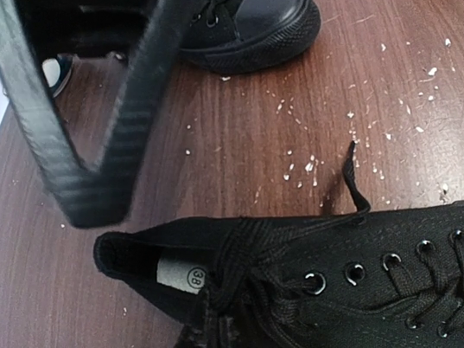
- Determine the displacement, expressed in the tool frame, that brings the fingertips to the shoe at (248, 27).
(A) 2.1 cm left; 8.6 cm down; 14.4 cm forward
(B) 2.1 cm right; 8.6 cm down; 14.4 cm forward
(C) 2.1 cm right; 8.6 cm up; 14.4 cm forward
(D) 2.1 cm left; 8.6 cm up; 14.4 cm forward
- C
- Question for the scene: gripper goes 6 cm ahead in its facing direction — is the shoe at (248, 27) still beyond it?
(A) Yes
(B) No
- A
